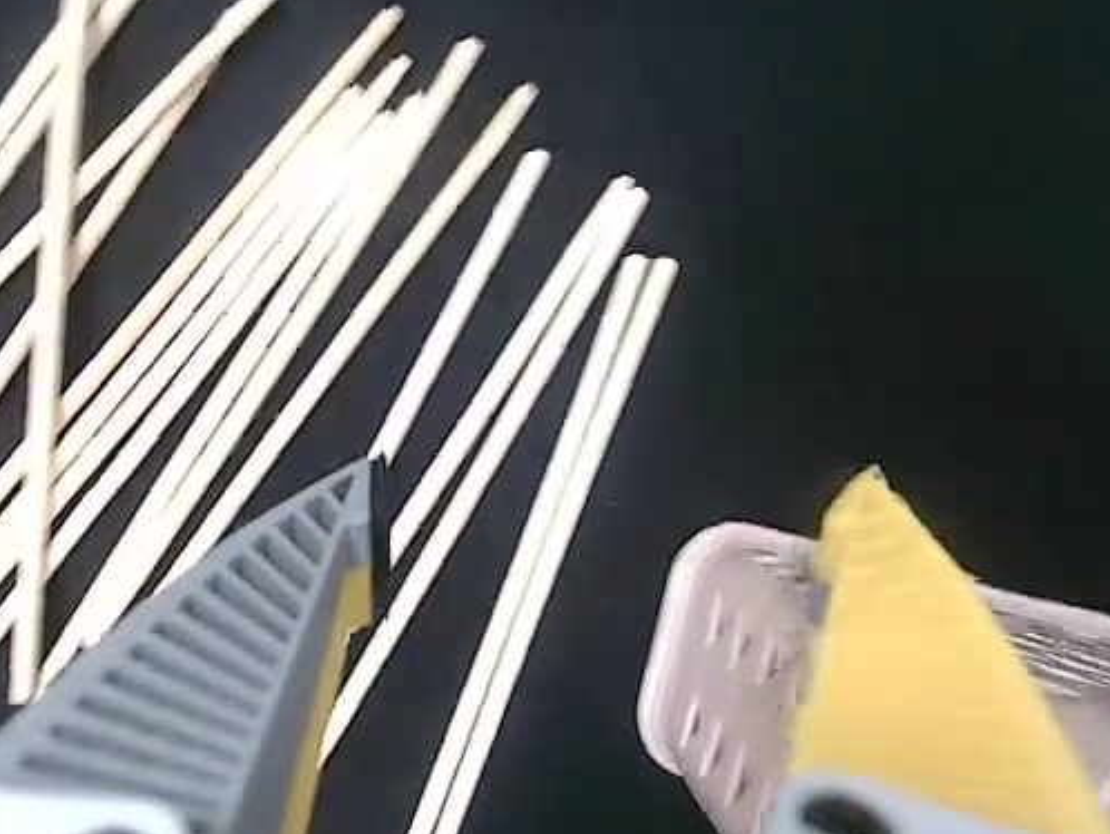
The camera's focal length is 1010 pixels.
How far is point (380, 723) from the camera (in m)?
0.280
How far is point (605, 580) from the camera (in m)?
0.285
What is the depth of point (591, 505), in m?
0.284
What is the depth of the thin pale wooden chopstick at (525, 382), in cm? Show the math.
True size ≈ 17.1 cm
Edges: (342, 736), (627, 188)
Apparent size = sqrt((627 - 342)^2 + (736 - 188)^2) = 618 px
Distance from the camera = focal length * true size / apparent size = 1010 * 17.1 / 618 = 27.9 cm
